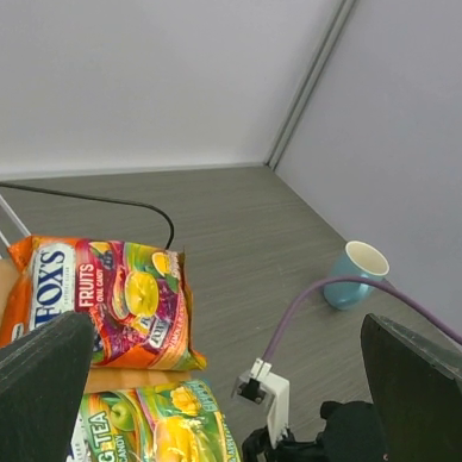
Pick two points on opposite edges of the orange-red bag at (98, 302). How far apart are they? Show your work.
Real span: about 14.9 cm
Opposite edges: (10, 295), (190, 310)
Span in pixels = sqrt((190 - 10)^2 + (310 - 295)^2) = 181 px
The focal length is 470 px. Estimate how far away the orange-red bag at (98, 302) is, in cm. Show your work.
Depth = focal length * real span / span in pixels = 470 * 14.9 / 181 = 38.7 cm
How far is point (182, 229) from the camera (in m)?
0.82
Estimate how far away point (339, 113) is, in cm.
101.7
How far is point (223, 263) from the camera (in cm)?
79.3
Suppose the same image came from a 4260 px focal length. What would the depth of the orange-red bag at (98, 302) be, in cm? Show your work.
Depth = focal length * real span / span in pixels = 4260 * 14.9 / 181 = 350.7 cm
